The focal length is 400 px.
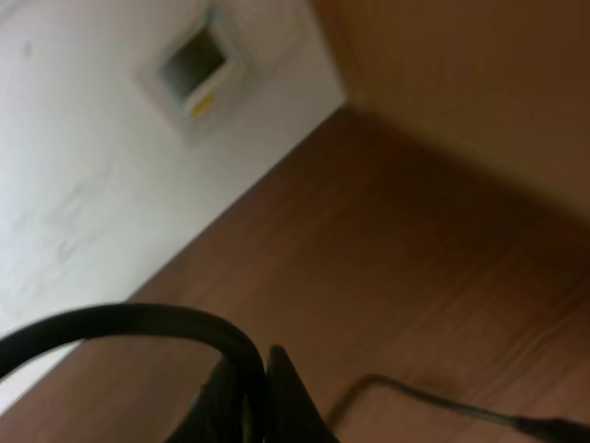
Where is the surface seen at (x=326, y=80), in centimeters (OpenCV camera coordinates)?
(4.6, -21.4, 61.1)

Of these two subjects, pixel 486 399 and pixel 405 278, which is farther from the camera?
pixel 405 278

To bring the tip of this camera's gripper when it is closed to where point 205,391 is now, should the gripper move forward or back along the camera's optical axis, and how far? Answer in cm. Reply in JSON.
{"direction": "back", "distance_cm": 2.7}

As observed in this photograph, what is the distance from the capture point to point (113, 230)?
1.752 feet

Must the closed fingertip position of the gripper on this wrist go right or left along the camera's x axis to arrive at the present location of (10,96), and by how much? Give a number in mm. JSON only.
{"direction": "left", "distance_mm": 279}

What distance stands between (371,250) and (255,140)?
0.786ft

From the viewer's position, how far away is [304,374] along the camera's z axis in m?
0.444

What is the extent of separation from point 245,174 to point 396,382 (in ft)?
1.189

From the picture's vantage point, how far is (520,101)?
1.370 feet

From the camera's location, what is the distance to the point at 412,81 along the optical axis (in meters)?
0.526

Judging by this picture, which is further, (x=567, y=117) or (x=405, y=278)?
(x=405, y=278)

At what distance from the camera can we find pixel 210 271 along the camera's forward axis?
56.7 cm

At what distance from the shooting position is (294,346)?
0.465m

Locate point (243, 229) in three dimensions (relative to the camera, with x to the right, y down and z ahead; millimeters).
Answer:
(-76, 12, 585)

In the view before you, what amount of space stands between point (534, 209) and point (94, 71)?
0.497 metres

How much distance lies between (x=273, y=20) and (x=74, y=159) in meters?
0.300

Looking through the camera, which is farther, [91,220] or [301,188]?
[301,188]

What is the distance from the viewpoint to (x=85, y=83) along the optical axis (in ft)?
1.351

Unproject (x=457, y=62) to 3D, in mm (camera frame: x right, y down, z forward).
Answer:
(176, -173, 449)

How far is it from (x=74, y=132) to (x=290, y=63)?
0.298m

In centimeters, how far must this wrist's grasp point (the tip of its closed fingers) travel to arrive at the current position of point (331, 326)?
38.1

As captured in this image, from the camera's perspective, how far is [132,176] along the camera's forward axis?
50.6cm

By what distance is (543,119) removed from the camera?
16.23 inches

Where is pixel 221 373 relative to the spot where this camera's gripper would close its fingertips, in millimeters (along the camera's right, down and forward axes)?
(-5, -6, -19)

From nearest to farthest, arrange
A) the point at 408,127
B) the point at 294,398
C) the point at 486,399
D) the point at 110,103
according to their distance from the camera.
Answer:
the point at 294,398 < the point at 486,399 < the point at 110,103 < the point at 408,127

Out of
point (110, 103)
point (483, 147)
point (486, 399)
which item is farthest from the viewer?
point (483, 147)

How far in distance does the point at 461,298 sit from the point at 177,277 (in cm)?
37.9
